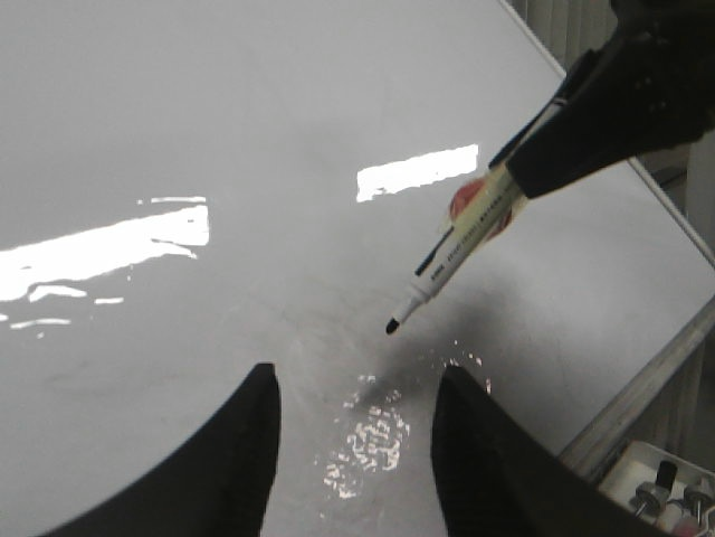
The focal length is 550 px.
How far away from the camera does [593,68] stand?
0.813 feet

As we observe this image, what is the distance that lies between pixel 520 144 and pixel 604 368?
23.7cm

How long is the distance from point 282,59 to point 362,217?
13.1 cm

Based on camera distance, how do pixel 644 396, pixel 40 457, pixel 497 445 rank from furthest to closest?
pixel 644 396 > pixel 40 457 > pixel 497 445

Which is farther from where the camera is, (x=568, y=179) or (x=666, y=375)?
(x=666, y=375)

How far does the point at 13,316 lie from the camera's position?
0.220m

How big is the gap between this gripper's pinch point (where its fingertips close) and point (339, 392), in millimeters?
168

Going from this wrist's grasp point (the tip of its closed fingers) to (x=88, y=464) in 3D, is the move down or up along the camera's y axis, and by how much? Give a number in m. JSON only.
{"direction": "down", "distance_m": 0.049}

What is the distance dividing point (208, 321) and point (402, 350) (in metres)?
0.113

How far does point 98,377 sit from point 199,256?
74 mm

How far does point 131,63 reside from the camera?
1.034ft

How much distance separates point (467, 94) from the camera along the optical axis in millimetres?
511

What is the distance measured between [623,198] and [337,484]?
45.8 cm

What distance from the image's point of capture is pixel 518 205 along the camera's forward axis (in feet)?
0.854

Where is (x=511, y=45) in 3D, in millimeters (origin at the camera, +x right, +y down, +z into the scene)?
(171, -225, 622)

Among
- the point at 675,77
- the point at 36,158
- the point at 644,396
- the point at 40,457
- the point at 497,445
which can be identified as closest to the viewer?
the point at 497,445

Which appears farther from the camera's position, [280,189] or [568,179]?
[280,189]

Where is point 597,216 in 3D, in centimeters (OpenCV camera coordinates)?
(22.6, -2.8, 52.5)

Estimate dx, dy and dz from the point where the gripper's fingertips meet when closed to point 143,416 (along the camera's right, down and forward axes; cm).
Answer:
(-8.7, 3.6, 10.9)

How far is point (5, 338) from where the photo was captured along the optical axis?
0.214 meters

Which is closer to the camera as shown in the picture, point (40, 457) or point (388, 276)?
point (40, 457)

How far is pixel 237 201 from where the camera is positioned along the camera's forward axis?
0.305 meters

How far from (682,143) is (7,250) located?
11.14 inches

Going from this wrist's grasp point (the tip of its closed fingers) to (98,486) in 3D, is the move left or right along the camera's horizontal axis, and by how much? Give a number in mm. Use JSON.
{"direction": "left", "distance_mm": 96}

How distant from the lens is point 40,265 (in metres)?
0.234

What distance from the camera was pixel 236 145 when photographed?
1.068ft

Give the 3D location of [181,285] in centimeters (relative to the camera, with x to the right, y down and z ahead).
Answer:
(-8.4, 1.9, 26.3)
